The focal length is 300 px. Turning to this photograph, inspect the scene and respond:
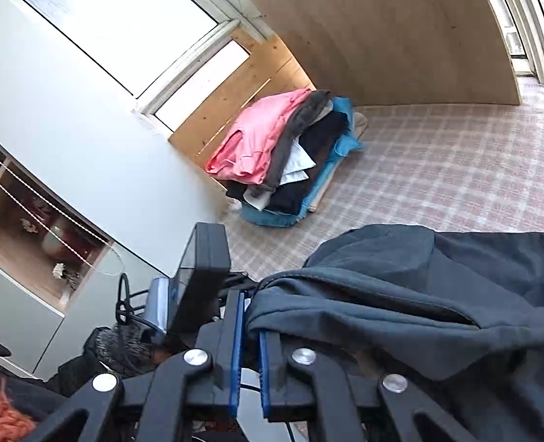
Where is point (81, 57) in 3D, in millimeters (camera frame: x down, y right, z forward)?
(-490, -553, 651)

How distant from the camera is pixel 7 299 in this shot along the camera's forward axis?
0.674 m

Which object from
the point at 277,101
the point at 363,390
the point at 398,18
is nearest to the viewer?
the point at 363,390

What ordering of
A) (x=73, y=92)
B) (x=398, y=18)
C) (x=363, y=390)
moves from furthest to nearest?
(x=73, y=92), (x=398, y=18), (x=363, y=390)

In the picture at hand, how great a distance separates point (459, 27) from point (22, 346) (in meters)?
1.468

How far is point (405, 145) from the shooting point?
49.3cm

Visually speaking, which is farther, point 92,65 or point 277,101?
point 92,65

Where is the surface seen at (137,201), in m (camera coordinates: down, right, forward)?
(-0.058, -0.390, 0.807)

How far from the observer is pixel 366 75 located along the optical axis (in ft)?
1.879

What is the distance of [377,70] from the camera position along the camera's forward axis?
0.536 metres

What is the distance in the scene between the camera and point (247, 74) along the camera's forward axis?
75.5cm

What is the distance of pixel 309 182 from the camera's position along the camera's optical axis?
53.4 centimetres

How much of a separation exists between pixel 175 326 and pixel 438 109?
56.3 centimetres

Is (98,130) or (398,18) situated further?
(98,130)

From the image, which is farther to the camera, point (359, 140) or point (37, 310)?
point (37, 310)

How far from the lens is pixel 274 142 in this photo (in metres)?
0.506

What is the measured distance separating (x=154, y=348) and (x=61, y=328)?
2.790 feet

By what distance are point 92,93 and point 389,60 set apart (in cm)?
77.8

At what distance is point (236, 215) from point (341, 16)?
21.67 inches

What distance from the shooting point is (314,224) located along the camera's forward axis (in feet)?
1.780

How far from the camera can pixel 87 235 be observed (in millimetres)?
810

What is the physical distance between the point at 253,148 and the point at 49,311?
84.7 centimetres

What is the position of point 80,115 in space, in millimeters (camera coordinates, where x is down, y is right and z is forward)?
(-307, -545, 688)
